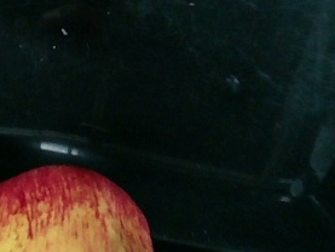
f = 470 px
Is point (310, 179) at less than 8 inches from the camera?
No.
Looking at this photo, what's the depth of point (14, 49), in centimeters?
About 23.3 centimeters.
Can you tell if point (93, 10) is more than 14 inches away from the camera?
No.
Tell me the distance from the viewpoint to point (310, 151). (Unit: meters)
About 0.294 meters.
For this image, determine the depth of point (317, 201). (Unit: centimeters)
About 31.3 centimeters.
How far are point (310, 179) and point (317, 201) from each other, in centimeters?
About 1.8 centimeters.
